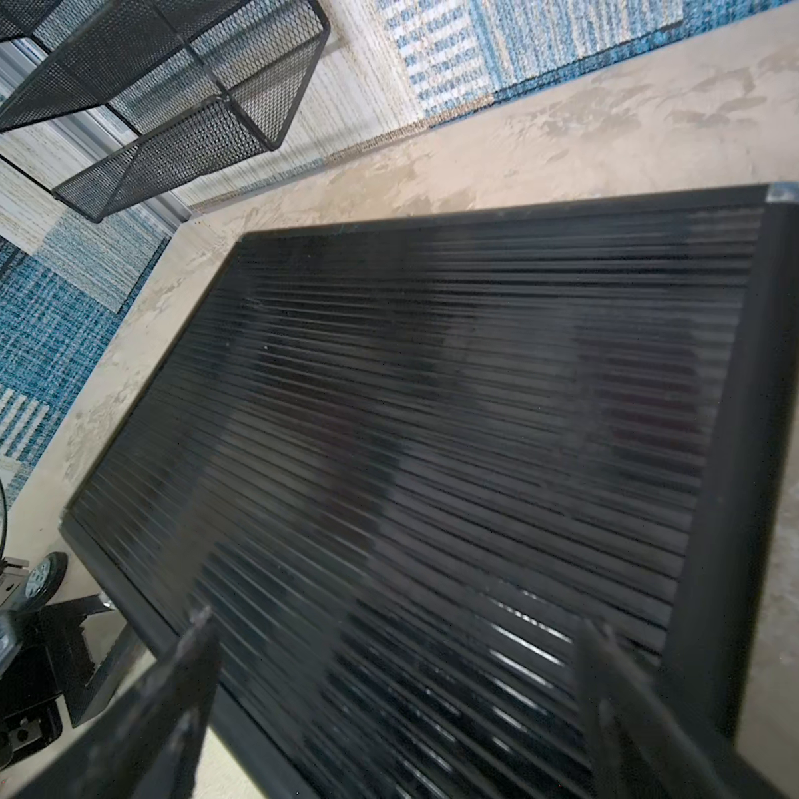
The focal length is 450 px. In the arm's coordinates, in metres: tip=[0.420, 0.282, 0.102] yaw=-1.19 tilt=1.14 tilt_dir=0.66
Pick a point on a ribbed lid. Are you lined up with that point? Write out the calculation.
Ribbed lid: at (460, 415)
Spot straight below the gripper: (482, 672)
Error right in the picture ≈ 0.000 m
Error up in the picture ≈ 0.076 m
Picture right, in the arm's axes = (cos(yaw), sin(yaw)) = (cos(-1.19), sin(-1.19)) = (0.372, -0.928)
Picture up, in the arm's axes = (-sin(yaw), cos(yaw)) = (0.928, 0.372)
Move = error right × picture right + error up × picture up = 0.000 × (0.372, -0.928) + 0.076 × (0.928, 0.372) = (0.071, 0.028) m
Target = tip + move = (0.420, 0.282) + (0.071, 0.028) = (0.491, 0.310) m
Length of the move = √(0.071² + 0.028²) = 0.076 m
Lined up (within 0.02 m)? 0.076 ≥ 0.02, so no
